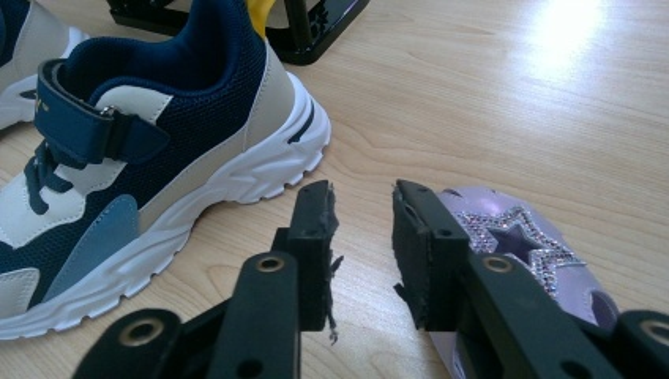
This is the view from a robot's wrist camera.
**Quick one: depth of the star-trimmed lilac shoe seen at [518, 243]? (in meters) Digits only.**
0.131

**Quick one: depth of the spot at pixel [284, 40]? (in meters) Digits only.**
0.302

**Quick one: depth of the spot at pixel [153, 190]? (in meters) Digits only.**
0.166

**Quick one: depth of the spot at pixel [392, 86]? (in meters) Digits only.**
0.267

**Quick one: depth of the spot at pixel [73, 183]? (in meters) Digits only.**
0.152

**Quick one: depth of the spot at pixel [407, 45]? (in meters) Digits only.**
0.298

